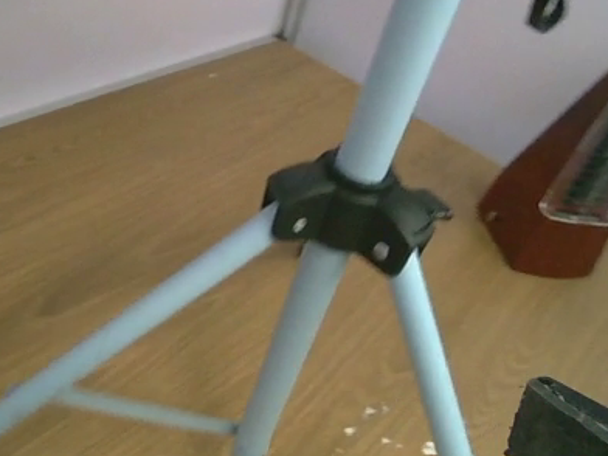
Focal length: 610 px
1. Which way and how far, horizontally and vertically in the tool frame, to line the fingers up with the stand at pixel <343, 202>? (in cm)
Move 4.4 cm right and 2.3 cm down.
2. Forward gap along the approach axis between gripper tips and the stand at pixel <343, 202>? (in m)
0.126 m or so.
